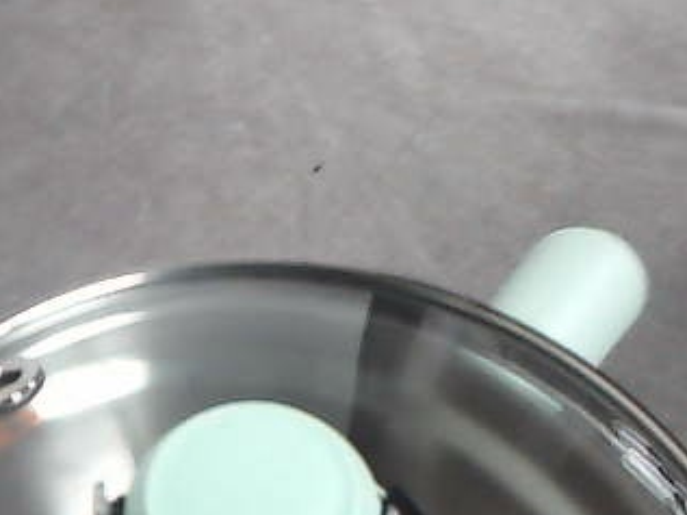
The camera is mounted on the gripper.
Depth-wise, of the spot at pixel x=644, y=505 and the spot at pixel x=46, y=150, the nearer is the spot at pixel x=644, y=505.
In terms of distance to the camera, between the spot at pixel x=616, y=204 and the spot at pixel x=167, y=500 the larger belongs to the spot at pixel x=616, y=204.
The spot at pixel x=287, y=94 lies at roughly 0.510 metres from the camera.
